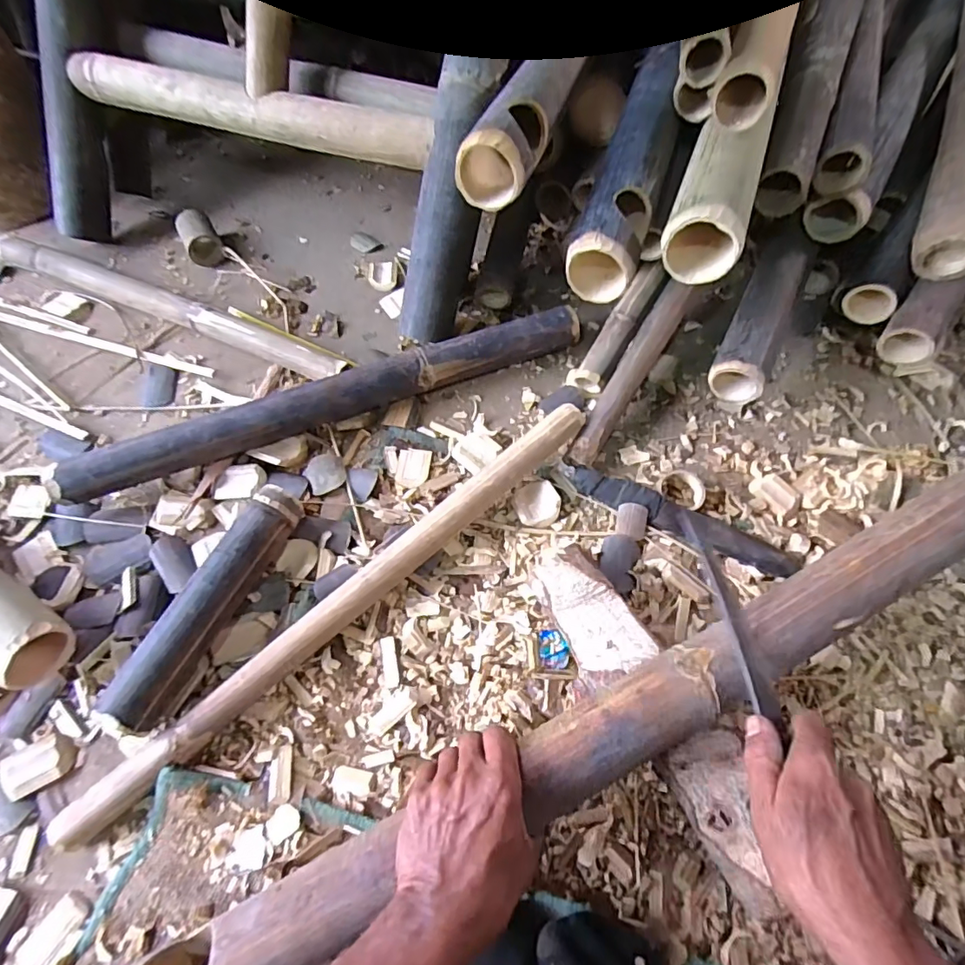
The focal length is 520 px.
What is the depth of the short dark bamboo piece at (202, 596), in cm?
55.1
